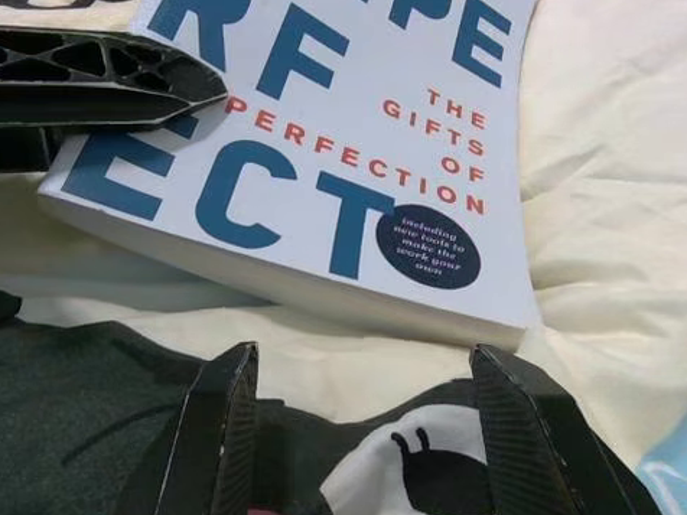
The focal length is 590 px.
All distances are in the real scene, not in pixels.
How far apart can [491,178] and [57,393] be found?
0.147m

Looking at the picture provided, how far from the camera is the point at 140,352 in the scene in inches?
5.20

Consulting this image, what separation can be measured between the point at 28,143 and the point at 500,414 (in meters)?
0.127

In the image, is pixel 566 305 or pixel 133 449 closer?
pixel 133 449

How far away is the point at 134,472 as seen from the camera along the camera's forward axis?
2.95 inches

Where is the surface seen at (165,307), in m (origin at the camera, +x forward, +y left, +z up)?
(0.156, 0.048, -0.014)

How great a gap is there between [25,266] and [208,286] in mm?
53

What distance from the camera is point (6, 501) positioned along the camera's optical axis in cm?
10.2

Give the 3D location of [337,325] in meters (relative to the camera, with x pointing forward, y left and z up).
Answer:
(0.159, 0.002, -0.019)

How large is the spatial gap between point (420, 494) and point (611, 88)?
0.568 ft

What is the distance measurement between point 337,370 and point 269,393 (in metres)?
0.017

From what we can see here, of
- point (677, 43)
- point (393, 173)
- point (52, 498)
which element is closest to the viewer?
point (52, 498)

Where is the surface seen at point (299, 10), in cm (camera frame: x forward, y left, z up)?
(20.6, 1.5, 8.4)

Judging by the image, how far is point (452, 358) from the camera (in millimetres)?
144

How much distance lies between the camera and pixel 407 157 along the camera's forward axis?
0.196 meters

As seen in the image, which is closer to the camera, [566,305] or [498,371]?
[498,371]

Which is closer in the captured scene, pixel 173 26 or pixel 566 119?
pixel 173 26

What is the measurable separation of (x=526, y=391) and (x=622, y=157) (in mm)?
134

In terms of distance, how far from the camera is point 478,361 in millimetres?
115

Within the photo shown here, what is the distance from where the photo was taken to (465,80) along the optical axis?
9.00 inches

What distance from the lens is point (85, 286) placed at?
16.0 cm

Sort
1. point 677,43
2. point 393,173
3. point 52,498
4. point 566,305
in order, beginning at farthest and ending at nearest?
point 677,43 > point 393,173 > point 566,305 > point 52,498

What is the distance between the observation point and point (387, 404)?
127mm
